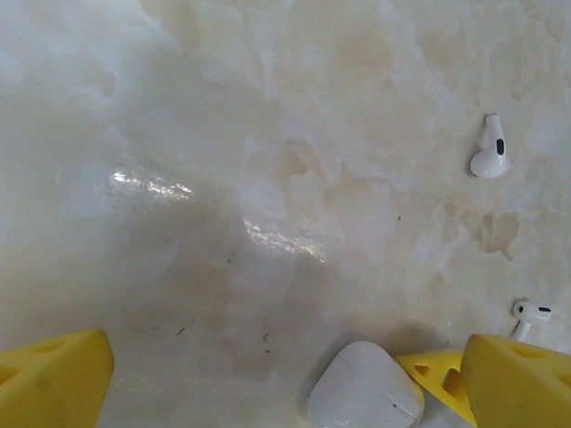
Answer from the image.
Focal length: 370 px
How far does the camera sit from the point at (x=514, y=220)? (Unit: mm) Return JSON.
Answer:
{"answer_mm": 220}
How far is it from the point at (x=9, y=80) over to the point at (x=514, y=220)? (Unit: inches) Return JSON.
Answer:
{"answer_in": 9.7}
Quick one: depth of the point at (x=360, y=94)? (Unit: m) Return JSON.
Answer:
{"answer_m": 0.145}
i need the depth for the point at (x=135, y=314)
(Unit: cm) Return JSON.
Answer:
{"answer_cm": 11.5}
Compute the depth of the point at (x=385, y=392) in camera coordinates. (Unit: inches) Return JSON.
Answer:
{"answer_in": 6.1}
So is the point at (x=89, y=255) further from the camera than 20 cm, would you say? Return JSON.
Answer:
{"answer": false}
